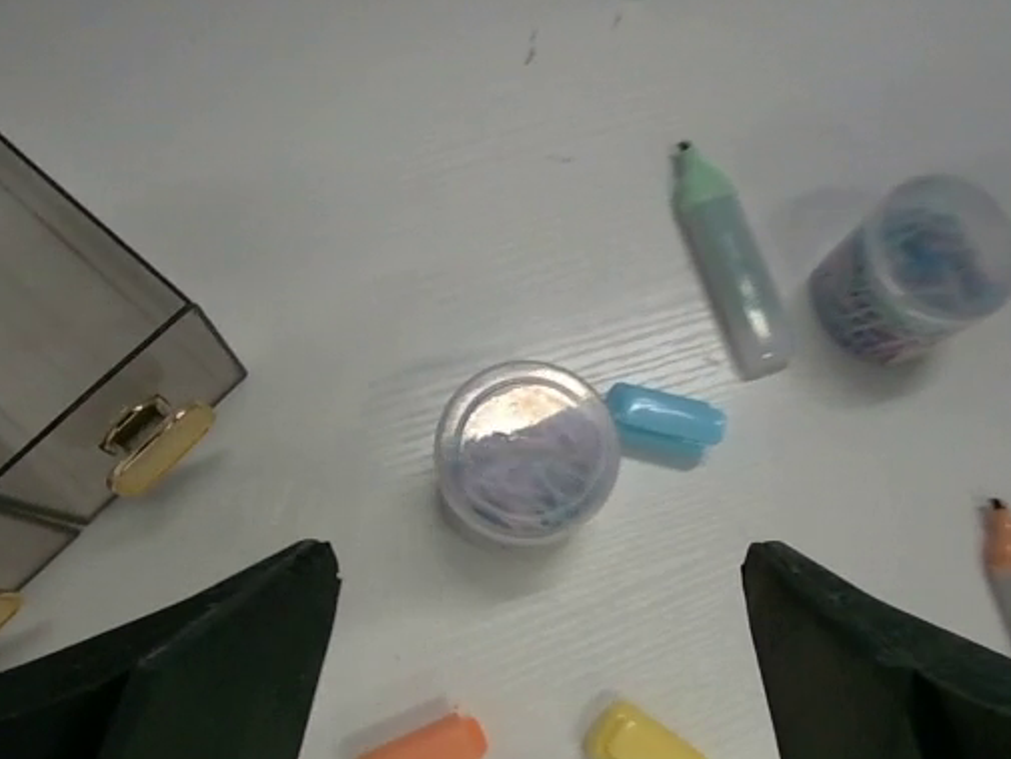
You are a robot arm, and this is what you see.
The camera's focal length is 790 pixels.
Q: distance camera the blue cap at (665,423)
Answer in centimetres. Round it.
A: Depth: 29 centimetres.
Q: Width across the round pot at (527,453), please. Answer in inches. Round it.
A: It measures about 2 inches.
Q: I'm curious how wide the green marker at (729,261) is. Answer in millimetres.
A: About 27 millimetres across.
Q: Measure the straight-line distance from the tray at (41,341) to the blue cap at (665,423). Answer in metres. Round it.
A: About 0.23 metres.
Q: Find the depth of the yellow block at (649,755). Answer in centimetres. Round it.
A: Estimated at 27 centimetres.
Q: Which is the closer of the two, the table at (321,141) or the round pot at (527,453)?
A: The round pot is in front.
